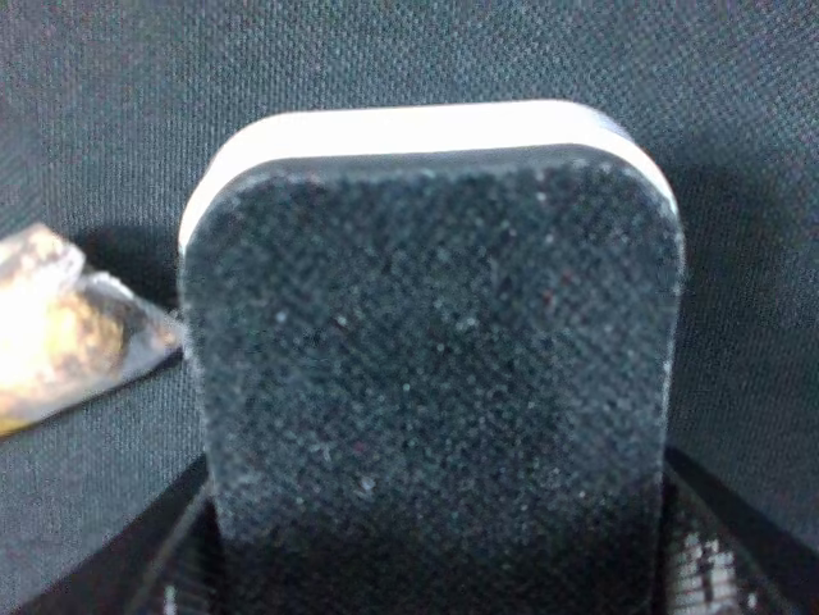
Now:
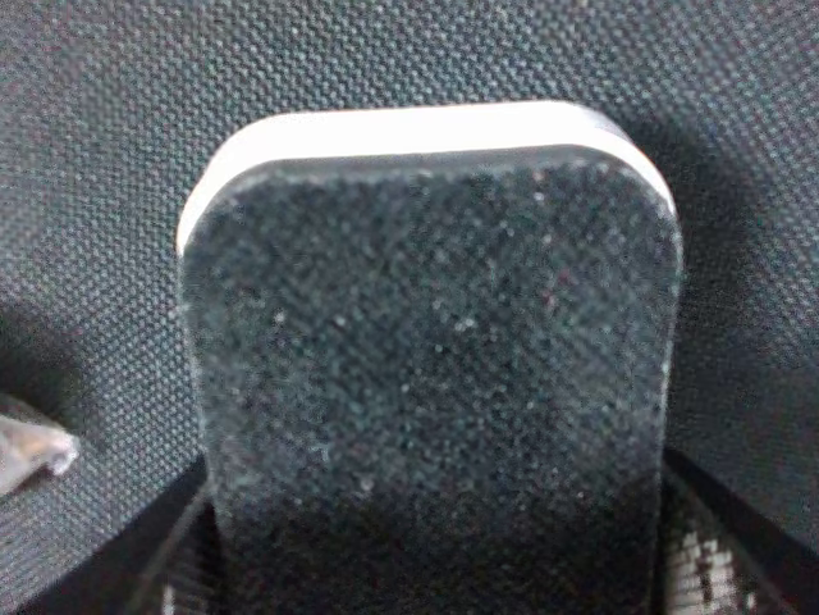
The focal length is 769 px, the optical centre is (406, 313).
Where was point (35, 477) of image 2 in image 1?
[160, 366]
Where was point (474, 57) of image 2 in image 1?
[498, 44]
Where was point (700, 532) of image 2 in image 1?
on the gripper
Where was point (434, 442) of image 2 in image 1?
moved
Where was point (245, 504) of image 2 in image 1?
moved
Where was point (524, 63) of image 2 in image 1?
[534, 48]
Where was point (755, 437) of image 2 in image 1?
[704, 328]
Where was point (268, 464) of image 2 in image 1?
moved
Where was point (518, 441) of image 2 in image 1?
moved
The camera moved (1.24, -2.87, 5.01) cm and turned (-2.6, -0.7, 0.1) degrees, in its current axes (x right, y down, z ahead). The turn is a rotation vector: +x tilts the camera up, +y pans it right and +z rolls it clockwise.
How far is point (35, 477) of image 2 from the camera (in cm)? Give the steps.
Match in image 1: (160, 366)
Lens distortion: small
Without the rotation = (160, 366) rotated by (2.6, 0.7, -0.1) degrees = (171, 331)
Shift in y = 331 - 477 = -146 px
Pixels from centre = 331 - 313 = 18 px
Depth = (focal length * move down - pixels from centre * move ahead) / shift = (769 * (-2.87) - 18 * 5.01) / (-146) = (-2207.03 - 90.18) / (-146) = -2297.21 / (-146) = 15.7 cm
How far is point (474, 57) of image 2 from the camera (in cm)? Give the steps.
Match in image 1: (498, 44)
Lens distortion: small
Without the rotation = (498, 44) rotated by (2.6, 0.7, -0.1) degrees = (509, 4)
Shift in y = 4 - 57 = -53 px
Pixels from centre = 4 - 313 = -309 px
Depth = (focal length * move down - pixels from centre * move ahead) / shift = (769 * (-2.87) - (-309) * 5.01) / (-53) = (-2207.03 - (-1548.09)) / (-53) = -658.94 / (-53) = 12.4 cm
